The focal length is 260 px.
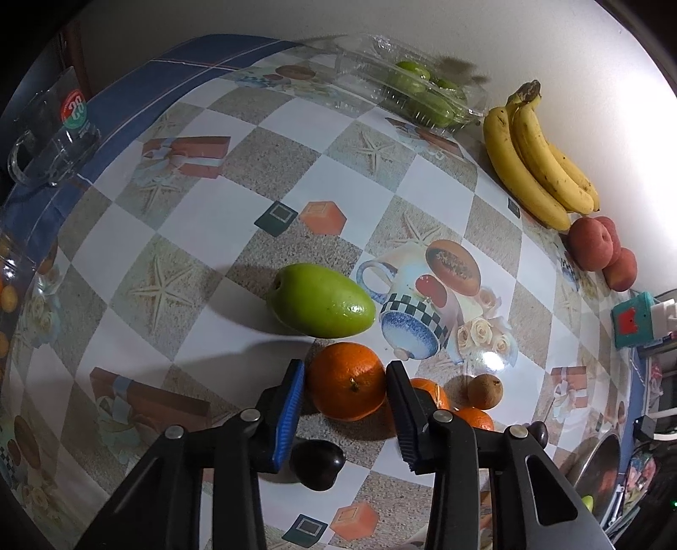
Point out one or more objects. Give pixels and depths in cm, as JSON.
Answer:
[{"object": "green oval fruit", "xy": [323, 299], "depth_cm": 12.1}]

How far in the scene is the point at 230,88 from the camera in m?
0.191

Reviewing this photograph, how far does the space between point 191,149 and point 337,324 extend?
19.1cm

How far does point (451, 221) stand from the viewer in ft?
0.647

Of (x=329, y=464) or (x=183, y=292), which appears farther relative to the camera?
(x=183, y=292)

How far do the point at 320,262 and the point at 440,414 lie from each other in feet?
0.383

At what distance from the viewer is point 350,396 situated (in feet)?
0.365

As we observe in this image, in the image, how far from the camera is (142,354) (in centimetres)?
12.0

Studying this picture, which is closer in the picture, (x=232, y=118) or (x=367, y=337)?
(x=367, y=337)

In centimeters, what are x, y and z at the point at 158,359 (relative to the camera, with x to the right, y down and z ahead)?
(-11.0, 3.6, 12.2)

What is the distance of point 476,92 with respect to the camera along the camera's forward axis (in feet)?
0.804

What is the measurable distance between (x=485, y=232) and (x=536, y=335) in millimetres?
107

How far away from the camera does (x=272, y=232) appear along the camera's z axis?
0.528 ft

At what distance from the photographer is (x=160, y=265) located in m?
0.138

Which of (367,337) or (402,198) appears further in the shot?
(402,198)

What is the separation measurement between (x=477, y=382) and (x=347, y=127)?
0.776 ft

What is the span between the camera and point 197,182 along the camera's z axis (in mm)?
159

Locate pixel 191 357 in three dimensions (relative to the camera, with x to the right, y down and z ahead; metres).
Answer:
(-0.087, 0.034, 0.129)
